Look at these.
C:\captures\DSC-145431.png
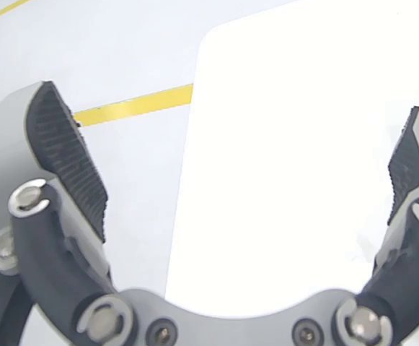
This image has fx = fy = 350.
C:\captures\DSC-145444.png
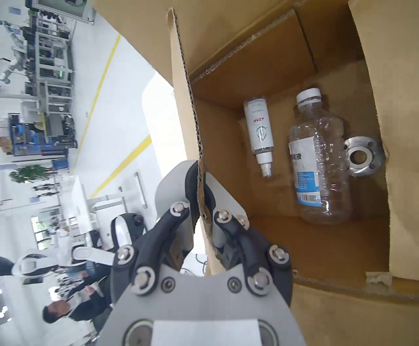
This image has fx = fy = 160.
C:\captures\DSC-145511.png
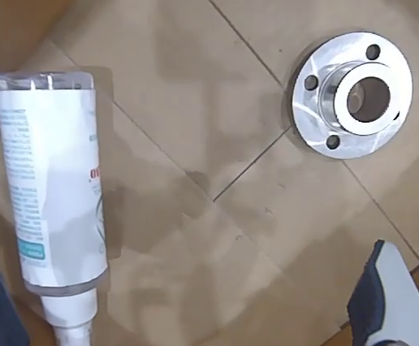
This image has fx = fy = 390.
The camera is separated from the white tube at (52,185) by 0.15 metres.
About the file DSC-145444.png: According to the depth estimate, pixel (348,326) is 0.11 metres from the camera.
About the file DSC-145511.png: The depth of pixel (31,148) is 0.15 metres.
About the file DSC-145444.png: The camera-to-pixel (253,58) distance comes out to 0.17 metres.
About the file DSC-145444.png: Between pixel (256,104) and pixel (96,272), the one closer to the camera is pixel (256,104).
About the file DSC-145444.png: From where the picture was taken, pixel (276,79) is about 0.20 metres away.
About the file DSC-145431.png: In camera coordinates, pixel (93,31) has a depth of 2.07 metres.
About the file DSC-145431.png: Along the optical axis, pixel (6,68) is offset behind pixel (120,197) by 0.99 metres.
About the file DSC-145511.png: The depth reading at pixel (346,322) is 0.22 metres.
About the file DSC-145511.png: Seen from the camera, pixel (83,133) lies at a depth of 0.16 metres.
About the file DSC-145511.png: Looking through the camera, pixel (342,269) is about 0.21 metres away.
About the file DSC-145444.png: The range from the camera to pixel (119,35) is 1.81 metres.
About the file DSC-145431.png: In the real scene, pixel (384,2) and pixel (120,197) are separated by 1.25 metres, point to point.
